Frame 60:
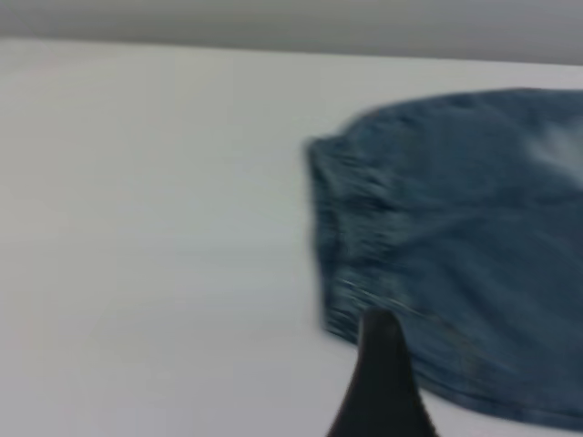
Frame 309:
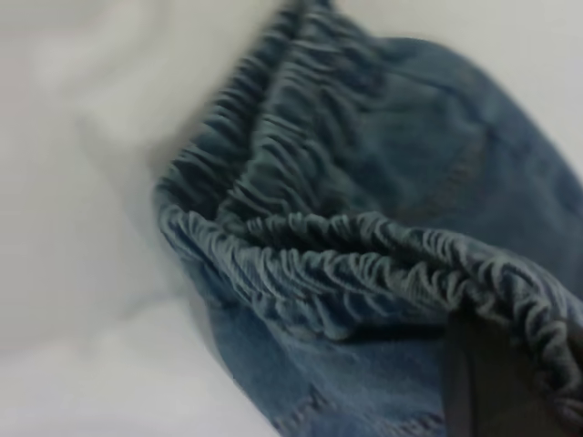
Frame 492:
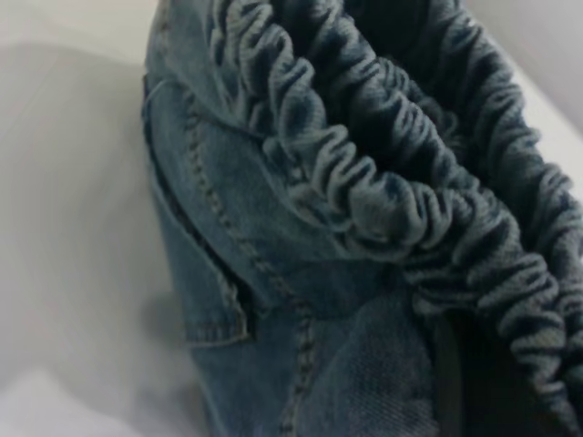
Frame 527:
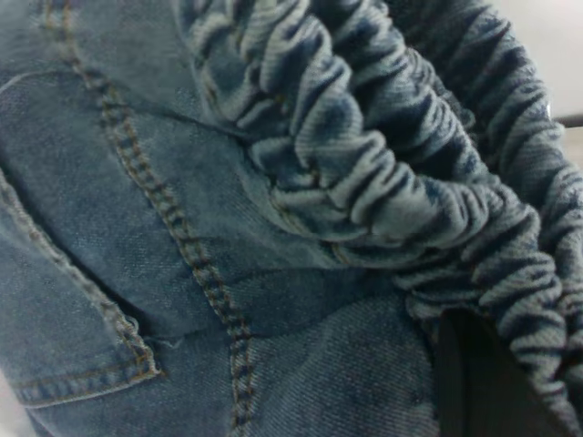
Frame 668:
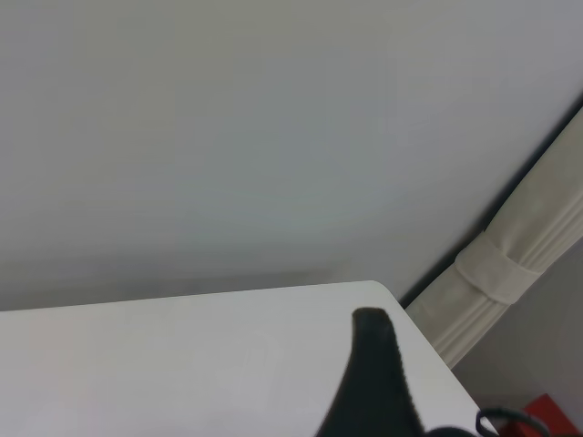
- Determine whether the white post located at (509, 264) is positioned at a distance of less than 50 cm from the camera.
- No.
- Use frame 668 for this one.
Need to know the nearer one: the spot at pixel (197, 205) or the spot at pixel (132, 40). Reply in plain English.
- Of the spot at pixel (197, 205) and the spot at pixel (132, 40), the shallower in depth is the spot at pixel (132, 40).
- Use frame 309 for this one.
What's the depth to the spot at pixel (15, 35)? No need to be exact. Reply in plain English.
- The spot at pixel (15, 35) sits 16 cm from the camera.
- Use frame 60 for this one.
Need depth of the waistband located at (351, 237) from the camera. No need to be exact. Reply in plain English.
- The distance between the camera and the waistband located at (351, 237) comes out to 51 cm.
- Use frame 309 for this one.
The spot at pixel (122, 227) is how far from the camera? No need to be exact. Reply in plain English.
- From the lens, the spot at pixel (122, 227) is about 18 cm away.
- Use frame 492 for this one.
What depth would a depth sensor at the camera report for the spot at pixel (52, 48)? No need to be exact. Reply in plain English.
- The range from the camera to the spot at pixel (52, 48) is 27 cm.
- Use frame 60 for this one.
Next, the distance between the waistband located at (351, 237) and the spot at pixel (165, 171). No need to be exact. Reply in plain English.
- The waistband located at (351, 237) and the spot at pixel (165, 171) are 20 cm apart.
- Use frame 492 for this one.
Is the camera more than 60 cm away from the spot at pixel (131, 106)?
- No.
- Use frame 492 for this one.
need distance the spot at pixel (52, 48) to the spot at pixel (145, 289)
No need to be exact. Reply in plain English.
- distance from the spot at pixel (52, 48) to the spot at pixel (145, 289) is roughly 13 cm
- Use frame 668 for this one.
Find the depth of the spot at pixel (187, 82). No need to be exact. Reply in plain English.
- Judging by eye, the spot at pixel (187, 82) is 56 cm from the camera.
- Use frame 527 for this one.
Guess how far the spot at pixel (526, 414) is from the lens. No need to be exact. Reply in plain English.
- Judging by eye, the spot at pixel (526, 414) is 9 cm from the camera.
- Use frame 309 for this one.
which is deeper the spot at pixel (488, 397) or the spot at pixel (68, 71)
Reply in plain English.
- Between the spot at pixel (68, 71) and the spot at pixel (488, 397), the one that lies farther from the camera is the spot at pixel (68, 71).
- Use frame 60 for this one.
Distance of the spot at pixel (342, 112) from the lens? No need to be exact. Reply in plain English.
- The spot at pixel (342, 112) lies at roughly 62 cm from the camera.
